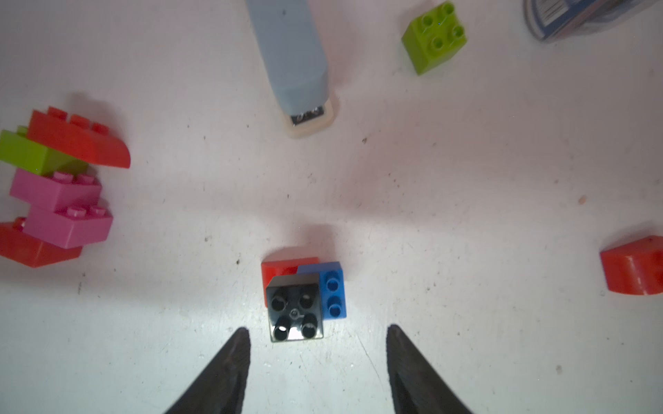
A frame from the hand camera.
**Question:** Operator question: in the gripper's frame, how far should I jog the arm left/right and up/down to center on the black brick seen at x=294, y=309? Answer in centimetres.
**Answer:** Aligning the claw with the black brick seen at x=294, y=309 in the tool frame takes 1.7 centimetres left and 2.6 centimetres down.

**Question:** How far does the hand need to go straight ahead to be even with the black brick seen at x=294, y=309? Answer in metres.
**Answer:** 0.036 metres forward.

